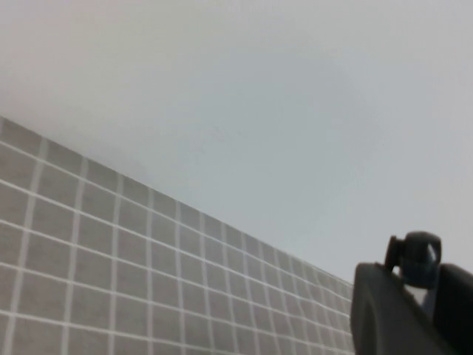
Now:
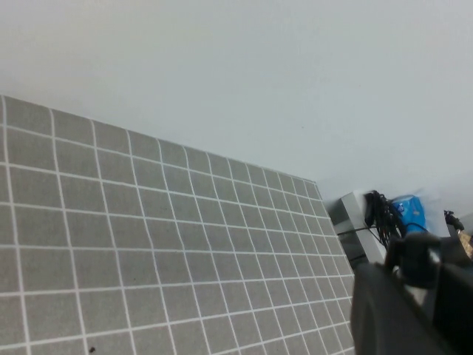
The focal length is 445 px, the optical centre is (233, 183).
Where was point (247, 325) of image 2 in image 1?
out of view
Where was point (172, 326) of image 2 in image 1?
out of view
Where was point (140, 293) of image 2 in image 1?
out of view
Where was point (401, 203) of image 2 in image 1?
hidden
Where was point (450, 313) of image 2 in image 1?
on the gripper
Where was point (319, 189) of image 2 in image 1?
hidden
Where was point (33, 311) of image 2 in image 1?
out of view
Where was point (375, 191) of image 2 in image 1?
hidden
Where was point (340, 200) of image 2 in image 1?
hidden
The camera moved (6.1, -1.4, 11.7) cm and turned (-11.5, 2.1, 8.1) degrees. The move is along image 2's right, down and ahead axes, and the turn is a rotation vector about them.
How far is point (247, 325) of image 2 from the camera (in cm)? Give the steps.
Match in image 1: out of view, so can't triangulate
Depth ≈ 57.3 cm
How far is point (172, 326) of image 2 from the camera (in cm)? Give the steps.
Match in image 1: out of view, so can't triangulate
Depth ≈ 47.5 cm
